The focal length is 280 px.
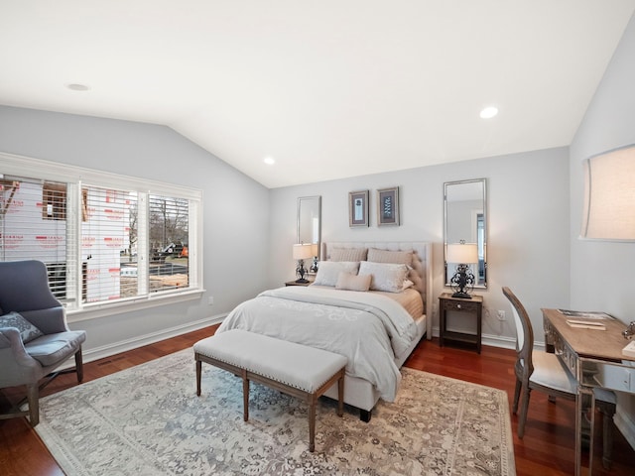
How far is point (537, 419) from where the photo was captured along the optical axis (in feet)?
6.63

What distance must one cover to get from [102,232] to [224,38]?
258 cm

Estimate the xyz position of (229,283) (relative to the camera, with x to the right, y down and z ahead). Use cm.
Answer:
(-145, 75, 461)

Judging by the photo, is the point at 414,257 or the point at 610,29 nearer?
the point at 610,29

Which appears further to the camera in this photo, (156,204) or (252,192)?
(252,192)

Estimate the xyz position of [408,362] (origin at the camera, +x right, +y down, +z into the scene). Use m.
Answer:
(0.97, 1.33, 2.98)

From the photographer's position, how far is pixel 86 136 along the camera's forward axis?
3.01 metres

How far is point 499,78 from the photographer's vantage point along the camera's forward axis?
2.31 metres

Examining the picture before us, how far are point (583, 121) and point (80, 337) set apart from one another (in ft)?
16.6

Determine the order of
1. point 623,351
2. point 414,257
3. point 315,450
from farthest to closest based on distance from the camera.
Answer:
1. point 414,257
2. point 315,450
3. point 623,351

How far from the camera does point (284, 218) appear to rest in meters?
5.21

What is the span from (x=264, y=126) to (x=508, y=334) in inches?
154

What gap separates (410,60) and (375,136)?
120 cm

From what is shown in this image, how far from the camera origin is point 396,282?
335cm

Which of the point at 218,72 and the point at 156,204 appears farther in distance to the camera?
the point at 156,204

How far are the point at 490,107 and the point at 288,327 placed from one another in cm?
281

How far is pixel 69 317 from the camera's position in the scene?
288 cm

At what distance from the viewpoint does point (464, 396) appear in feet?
7.54

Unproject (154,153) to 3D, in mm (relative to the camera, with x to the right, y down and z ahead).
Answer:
(-2108, -1096, 3594)

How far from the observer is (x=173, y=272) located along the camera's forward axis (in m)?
3.92

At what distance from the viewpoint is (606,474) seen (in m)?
1.54

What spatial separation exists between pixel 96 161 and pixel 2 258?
1.25 metres

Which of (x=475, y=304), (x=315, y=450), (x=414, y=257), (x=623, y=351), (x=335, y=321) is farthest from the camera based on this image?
(x=414, y=257)
